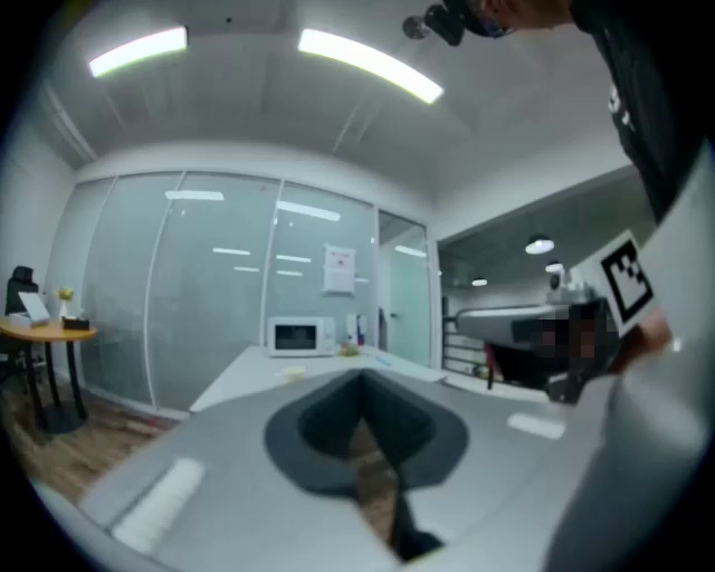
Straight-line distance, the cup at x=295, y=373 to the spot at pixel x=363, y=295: 1.22m.
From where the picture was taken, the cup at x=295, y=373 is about 0.53m away.
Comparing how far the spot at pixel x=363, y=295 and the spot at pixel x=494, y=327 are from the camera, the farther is the spot at pixel x=363, y=295.
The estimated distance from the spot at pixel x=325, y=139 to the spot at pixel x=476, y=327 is 2.62m.
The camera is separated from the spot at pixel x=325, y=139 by 1.76m.
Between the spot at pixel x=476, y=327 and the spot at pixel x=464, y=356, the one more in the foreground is the spot at pixel x=476, y=327.
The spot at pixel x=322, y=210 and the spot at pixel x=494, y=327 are 1.79m apart.
